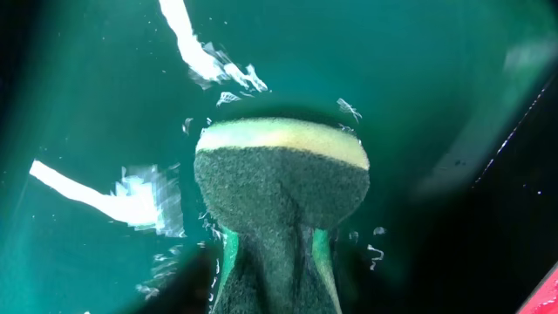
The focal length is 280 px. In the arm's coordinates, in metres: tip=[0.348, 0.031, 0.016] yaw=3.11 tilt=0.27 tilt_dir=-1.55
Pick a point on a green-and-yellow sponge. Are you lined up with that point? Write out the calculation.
Green-and-yellow sponge: at (279, 184)
Where the gripper would land: (277, 258)
Gap right in the image ≈ 0.000 m
Gap up in the image ≈ 0.028 m
Image right, in the arm's axes = (cos(yaw), sin(yaw)) = (cos(3.11), sin(3.11)) = (-1.000, 0.032)
Image up, in the arm's axes = (-sin(yaw), cos(yaw)) = (-0.032, -1.000)
Move = gap right * image right + gap up * image up = 0.000 * (-1.000, 0.032) + 0.028 * (-0.032, -1.000) = (-0.001, -0.028) m
New position = tip + move = (0.348, 0.031) + (-0.001, -0.028) = (0.347, 0.003) m
Distance to move = sqrt((-0.001)^2 + (-0.028)^2) = 0.028 m
Lined up (within 0.02 m)? 0.028 >= 0.02, so no
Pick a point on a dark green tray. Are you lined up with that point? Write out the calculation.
Dark green tray: at (88, 105)
Where the gripper would land: (277, 258)
Gap right in the image ≈ -0.074 m
Gap up in the image ≈ 0.051 m
Image right, in the arm's axes = (cos(yaw), sin(yaw)) = (cos(3.11), sin(3.11)) = (-1.000, 0.032)
Image up, in the arm's axes = (-sin(yaw), cos(yaw)) = (-0.032, -1.000)
Move = gap right * image right + gap up * image up = -0.074 * (-1.000, 0.032) + 0.051 * (-0.032, -1.000) = (0.072, -0.053) m
New position = tip + move = (0.348, 0.031) + (0.072, -0.053) = (0.420, -0.022) m
Distance to move = sqrt(0.072^2 + (-0.053)^2) = 0.089 m
Lined up (within 0.02 m)? 0.089 >= 0.02, so no
